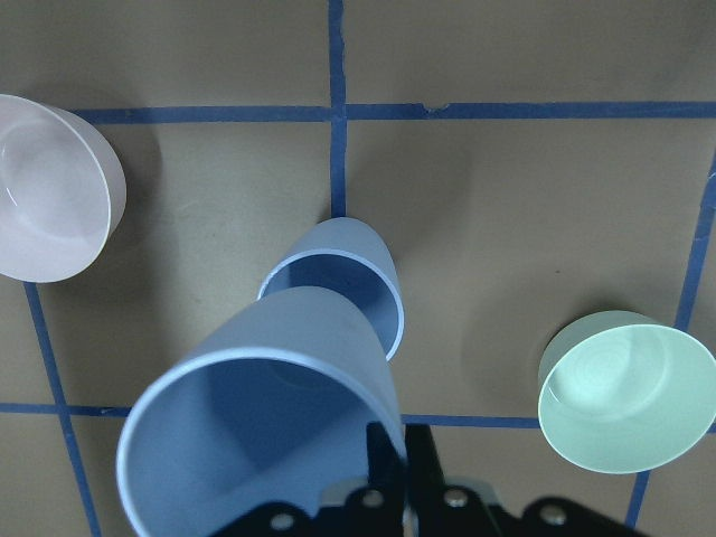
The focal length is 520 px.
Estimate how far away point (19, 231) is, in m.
0.366
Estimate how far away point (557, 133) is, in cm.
32.8
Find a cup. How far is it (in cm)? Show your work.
Pixel: (628, 394)
Edges: (627, 311), (627, 472)
Size in the image = 472 - 311 = 161 px
Real size ≈ 11.7 cm
Distance = focal length × real size / size in the image = 520 × 11.7 / 161 = 37.8 cm
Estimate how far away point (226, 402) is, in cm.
20.7
